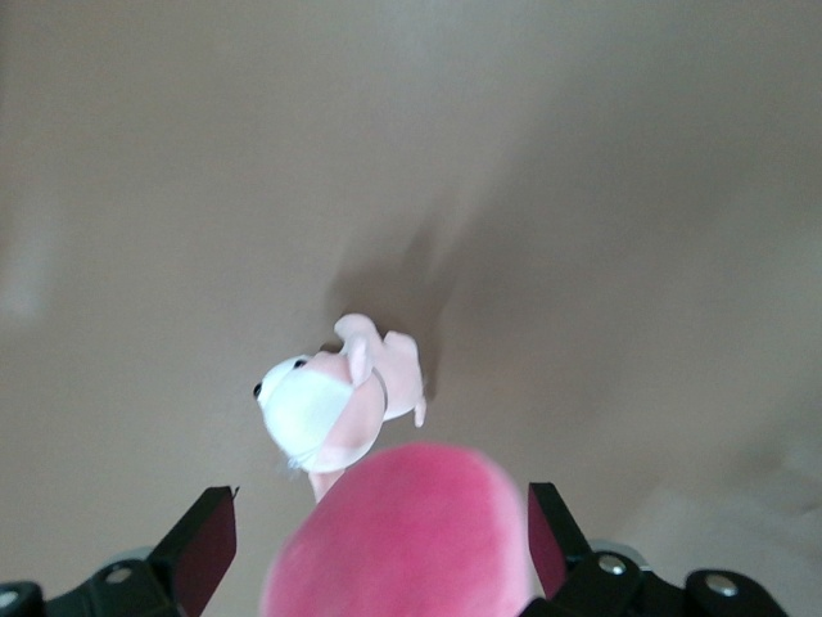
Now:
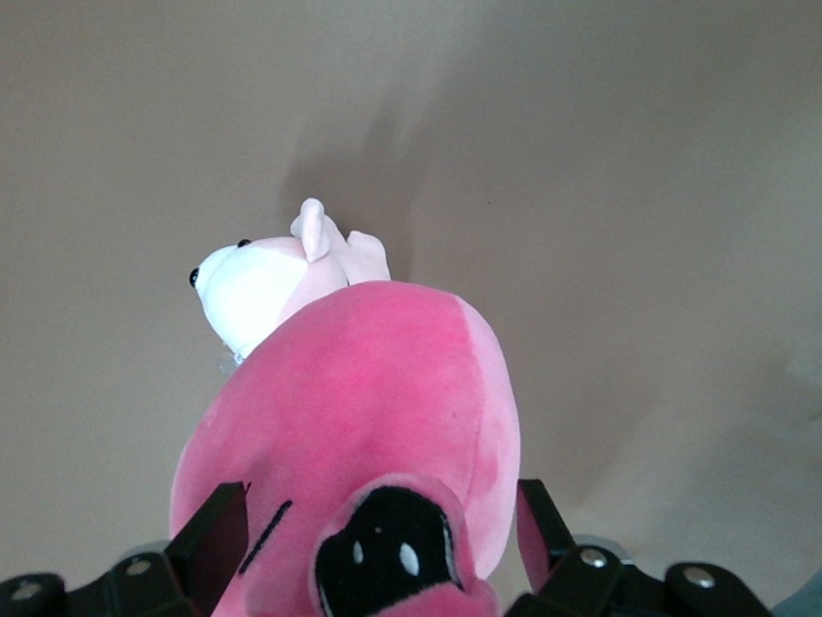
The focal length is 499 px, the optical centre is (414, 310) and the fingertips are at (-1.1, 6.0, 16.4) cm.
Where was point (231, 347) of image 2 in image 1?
[287, 453]
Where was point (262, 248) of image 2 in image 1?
[315, 372]
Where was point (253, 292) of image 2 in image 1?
[307, 412]
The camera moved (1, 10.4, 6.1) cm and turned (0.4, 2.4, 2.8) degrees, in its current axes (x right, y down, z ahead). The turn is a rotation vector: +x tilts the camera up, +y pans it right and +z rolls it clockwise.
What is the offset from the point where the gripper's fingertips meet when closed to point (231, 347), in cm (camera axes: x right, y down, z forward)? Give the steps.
Same point in image 1: (287, 453)
Lens distortion: small
Corrected for the turn = (287, 453) rotated by (-0.4, -2.4, -2.8) degrees = (272, 465)
Shift in y = 465 - 347 = 118 px
Pixels from centre = 465 - 310 = 155 px
Depth = (focal length * move down - pixels from centre * move ahead) / shift = (499 * 10.4 - 155 * 6.1) / 118 = (5189.6 - 945.5) / 118 = 4244.1 / 118 = 36.0 cm
Right of the camera = (x - centre x) * depth / focal length = (231 - 414) * 36.0 / 499 = -13.2 cm
Down from the camera = (y - centre y) * depth / focal length = (347 - 310) * 36.0 / 499 = 2.7 cm
Offset = (right, down, depth) - fingertips = (-13.2, 2.7, 36.0) - (-1.1, 6.0, 16.4) = (-12.1, -3.3, 19.6) cm
Would closing now pinch that exact spot? no
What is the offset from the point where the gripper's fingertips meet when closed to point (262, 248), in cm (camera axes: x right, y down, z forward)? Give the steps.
Same point in image 1: (315, 372)
Lens distortion: small
Corrected for the turn = (315, 372) rotated by (-0.4, -2.4, -2.8) degrees = (296, 381)
Shift in y = 381 - 248 = 133 px
Pixels from centre = 381 - 310 = 71 px
Depth = (focal length * move down - pixels from centre * move ahead) / shift = (499 * 10.4 - 71 * 6.1) / 133 = (5189.6 - 433.1) / 133 = 4756.5 / 133 = 35.8 cm
Right of the camera = (x - centre x) * depth / focal length = (262 - 414) * 35.8 / 499 = -10.9 cm
Down from the camera = (y - centre y) * depth / focal length = (248 - 310) * 35.8 / 499 = -4.4 cm
Offset = (right, down, depth) - fingertips = (-10.9, -4.4, 35.8) - (-1.1, 6.0, 16.4) = (-9.8, -10.4, 19.4) cm
Would closing now pinch that exact spot? no
